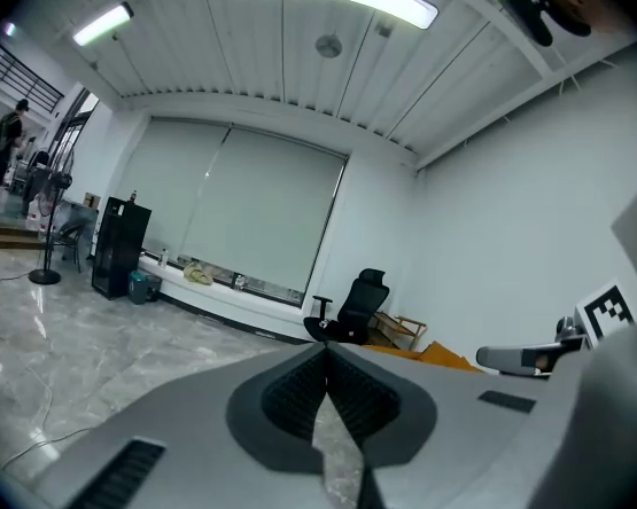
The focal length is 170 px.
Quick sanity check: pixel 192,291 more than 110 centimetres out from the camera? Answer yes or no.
yes

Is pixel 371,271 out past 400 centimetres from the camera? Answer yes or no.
no

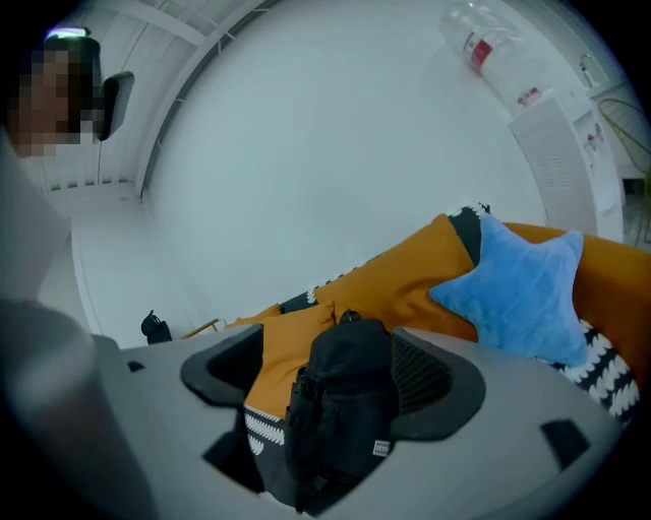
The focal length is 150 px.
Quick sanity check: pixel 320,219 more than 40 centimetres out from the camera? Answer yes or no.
yes

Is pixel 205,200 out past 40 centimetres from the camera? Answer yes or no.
yes

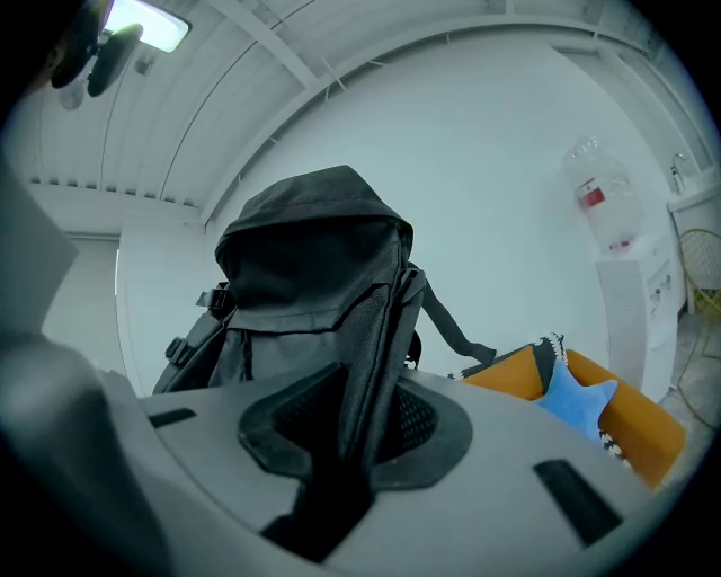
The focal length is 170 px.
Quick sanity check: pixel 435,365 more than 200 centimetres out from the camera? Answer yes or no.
no

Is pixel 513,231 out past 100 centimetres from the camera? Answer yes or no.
no

